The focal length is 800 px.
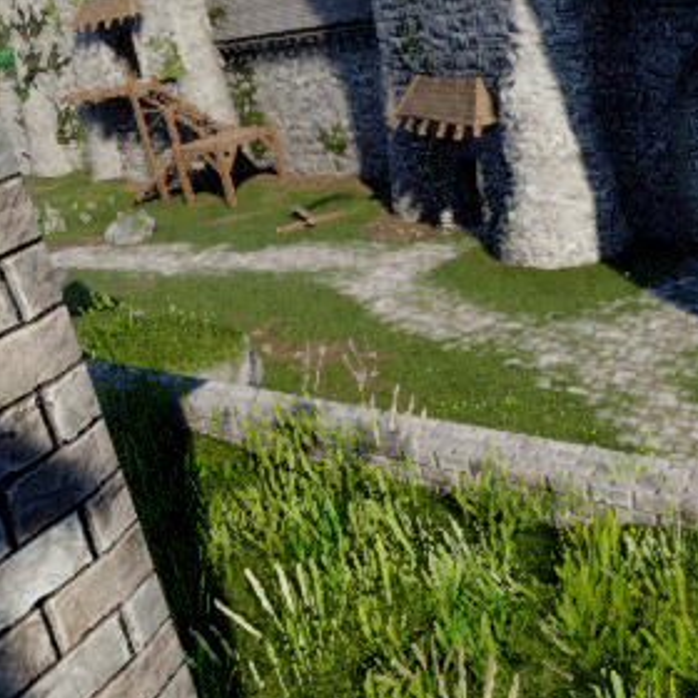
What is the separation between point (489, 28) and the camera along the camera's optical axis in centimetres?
2296

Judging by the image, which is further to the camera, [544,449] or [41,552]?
[544,449]

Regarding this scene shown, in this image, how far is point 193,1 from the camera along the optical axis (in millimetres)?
41301

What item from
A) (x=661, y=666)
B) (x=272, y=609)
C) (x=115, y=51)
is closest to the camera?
(x=661, y=666)

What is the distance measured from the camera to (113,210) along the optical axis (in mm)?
44244

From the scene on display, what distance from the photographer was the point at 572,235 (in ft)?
77.6

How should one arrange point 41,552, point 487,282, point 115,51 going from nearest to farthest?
point 41,552
point 487,282
point 115,51

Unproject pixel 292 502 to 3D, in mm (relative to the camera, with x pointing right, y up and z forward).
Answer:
(-438, -1203, 6943)

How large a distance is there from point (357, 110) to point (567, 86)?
1579cm

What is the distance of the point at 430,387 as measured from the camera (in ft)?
62.7

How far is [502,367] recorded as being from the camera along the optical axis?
63.1 feet

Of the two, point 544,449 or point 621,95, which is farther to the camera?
point 621,95

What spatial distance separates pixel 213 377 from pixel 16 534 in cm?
1253

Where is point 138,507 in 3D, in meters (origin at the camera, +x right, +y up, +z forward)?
(-1.84, -1.32, 7.51)

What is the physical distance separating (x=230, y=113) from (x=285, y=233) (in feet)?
42.2

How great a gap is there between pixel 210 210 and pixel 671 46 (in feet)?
79.5

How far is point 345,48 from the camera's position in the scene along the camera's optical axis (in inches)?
1389

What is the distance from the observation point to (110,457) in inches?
99.2

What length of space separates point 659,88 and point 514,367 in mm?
9926

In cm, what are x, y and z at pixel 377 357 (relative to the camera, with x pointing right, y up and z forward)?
(82, -5, 2114)

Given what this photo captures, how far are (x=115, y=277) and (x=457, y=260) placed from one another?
1442 centimetres

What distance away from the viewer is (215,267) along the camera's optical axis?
31208mm

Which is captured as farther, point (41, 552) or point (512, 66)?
point (512, 66)
